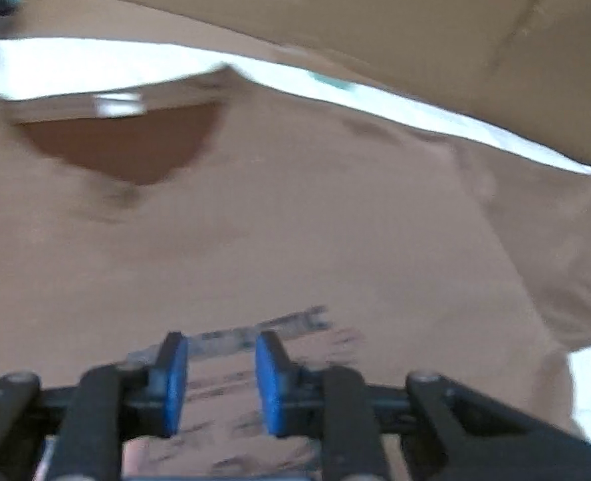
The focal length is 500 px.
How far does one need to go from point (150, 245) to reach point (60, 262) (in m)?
0.053

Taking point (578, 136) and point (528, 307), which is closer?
point (528, 307)

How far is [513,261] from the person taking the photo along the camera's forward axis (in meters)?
0.363

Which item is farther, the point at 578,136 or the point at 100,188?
the point at 578,136

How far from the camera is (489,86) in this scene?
46.7 centimetres

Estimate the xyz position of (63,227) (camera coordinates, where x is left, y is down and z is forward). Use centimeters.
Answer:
(13.0, -0.7, 25.7)

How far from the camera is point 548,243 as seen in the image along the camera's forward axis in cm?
38.8

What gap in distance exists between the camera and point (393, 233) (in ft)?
1.112

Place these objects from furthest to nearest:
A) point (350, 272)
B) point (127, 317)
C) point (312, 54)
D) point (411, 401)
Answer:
1. point (312, 54)
2. point (350, 272)
3. point (127, 317)
4. point (411, 401)

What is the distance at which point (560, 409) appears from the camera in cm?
29.1

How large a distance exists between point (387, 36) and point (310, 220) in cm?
23.4

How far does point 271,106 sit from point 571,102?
0.327 m

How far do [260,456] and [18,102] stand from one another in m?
0.275

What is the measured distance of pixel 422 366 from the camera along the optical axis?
286 mm

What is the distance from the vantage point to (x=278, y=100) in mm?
366

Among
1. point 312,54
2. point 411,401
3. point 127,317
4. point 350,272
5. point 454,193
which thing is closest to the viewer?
point 411,401

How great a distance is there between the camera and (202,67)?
0.374 metres

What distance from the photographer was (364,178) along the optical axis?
360mm

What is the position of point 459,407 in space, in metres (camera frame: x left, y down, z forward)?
(-0.033, 0.033, 0.090)

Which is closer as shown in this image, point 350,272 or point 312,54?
point 350,272

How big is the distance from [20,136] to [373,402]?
0.283 meters

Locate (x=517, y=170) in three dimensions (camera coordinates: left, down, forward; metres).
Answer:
(-0.208, -0.062, 0.425)

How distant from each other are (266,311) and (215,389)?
5.6cm
